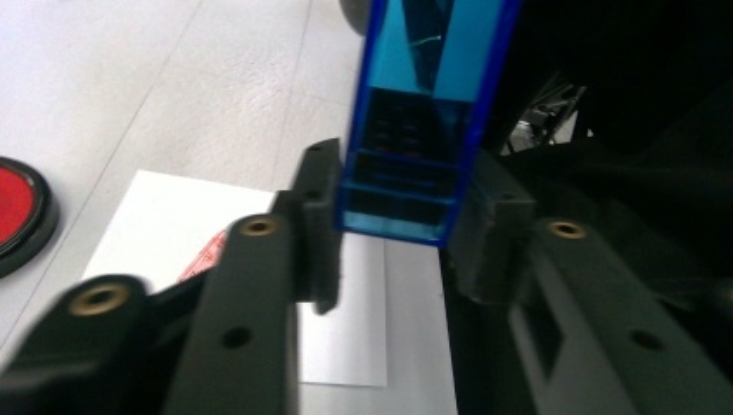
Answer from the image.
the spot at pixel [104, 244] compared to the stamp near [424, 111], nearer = The stamp near [424, 111].
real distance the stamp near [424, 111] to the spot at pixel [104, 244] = 177 mm.
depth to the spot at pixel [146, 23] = 291 mm.
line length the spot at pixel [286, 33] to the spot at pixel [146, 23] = 110 mm.
